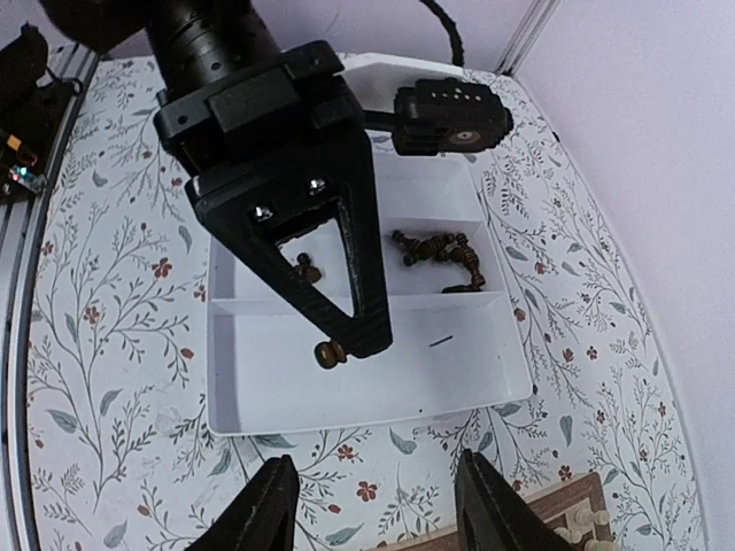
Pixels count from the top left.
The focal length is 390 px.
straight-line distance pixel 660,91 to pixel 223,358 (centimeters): 62.1
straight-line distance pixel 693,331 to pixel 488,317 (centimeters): 32.1
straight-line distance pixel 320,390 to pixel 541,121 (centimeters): 55.9
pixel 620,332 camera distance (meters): 0.418
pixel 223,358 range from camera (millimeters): 292
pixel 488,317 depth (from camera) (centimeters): 37.2
